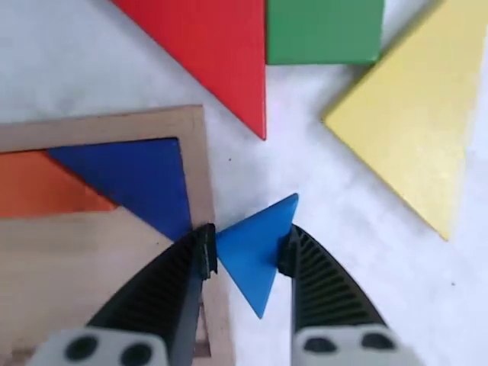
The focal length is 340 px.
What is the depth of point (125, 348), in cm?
7.1
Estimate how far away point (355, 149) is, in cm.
12.3
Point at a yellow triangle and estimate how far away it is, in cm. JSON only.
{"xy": [416, 114], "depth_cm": 11.9}
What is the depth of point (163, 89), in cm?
12.1
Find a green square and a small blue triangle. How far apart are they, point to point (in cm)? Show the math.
Green square: at (325, 31), depth ≈ 10.9 cm
Small blue triangle: at (255, 267), depth ≈ 12.9 cm
Offset in the image plane ≈ 8.2 cm
Depth offset = 12.9 - 10.9 = 2.0 cm
Total distance = √(offset in the image plane² + depth offset²) = √(8.2² + 2.0²) = 8.4 cm
